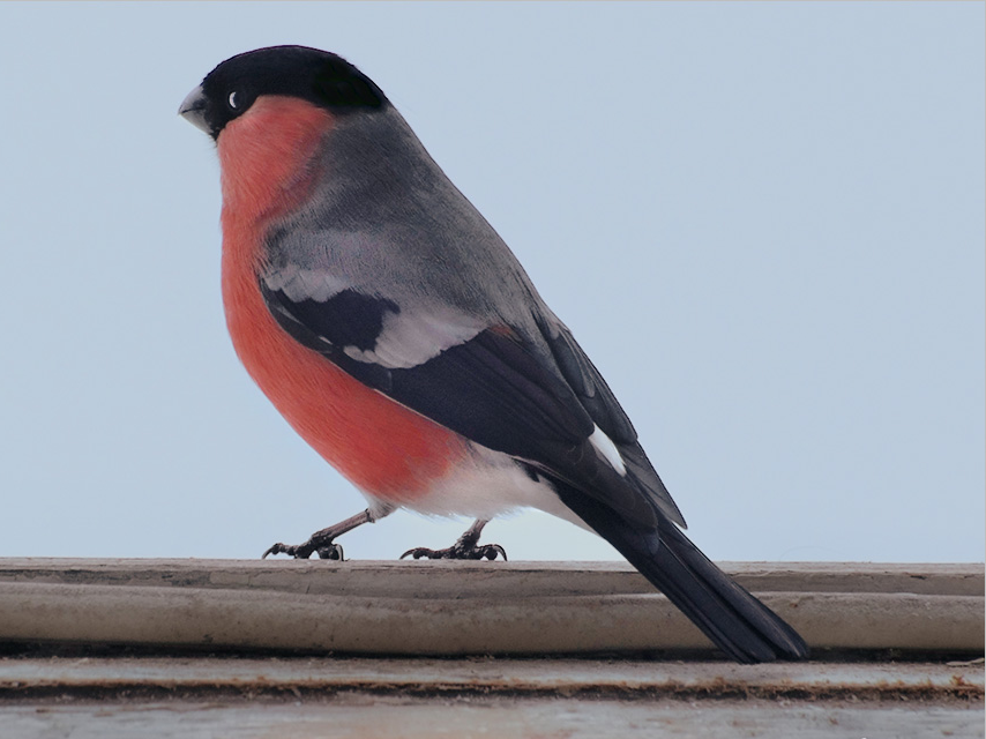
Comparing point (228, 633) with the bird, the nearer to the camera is point (228, 633).
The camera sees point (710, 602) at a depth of 243 mm.
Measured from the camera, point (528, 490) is 284 mm away.
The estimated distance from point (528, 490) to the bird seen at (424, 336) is 33 mm.
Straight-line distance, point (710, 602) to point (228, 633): 73 mm.
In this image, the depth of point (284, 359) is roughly 297 mm.
